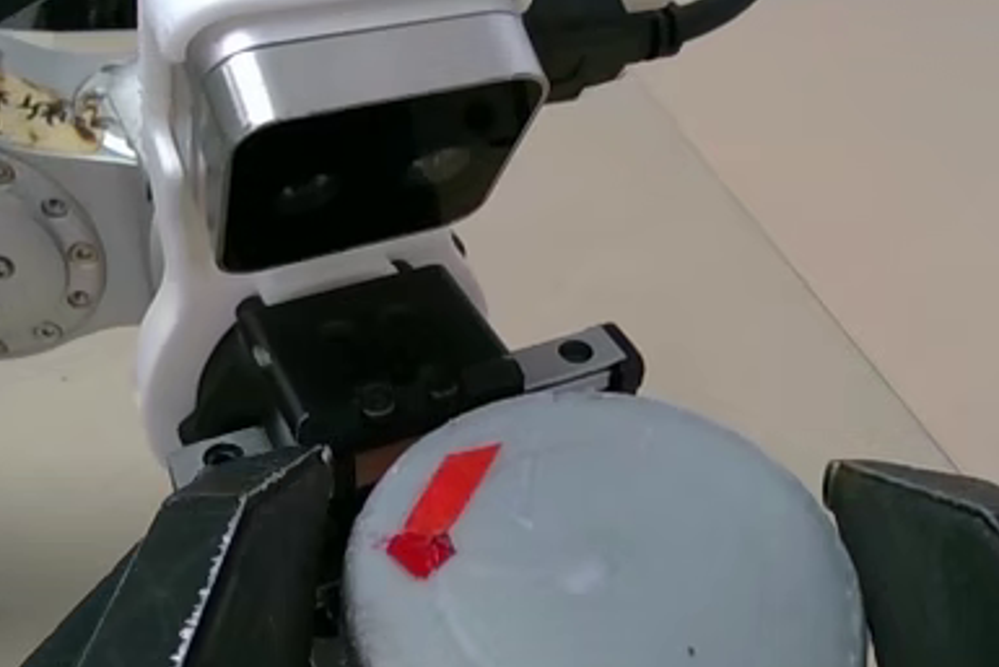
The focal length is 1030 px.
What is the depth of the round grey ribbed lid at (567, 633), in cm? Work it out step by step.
True span ≈ 4.4 cm
Opposite edges: (351, 633), (862, 633)
Span in pixels = 862 - 351 = 511 px
Depth = focal length · true span / span in pixels = 1030 · 4.4 / 511 = 8.9 cm
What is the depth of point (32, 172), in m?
0.20
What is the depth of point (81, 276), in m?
0.22
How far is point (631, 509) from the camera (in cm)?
9.8
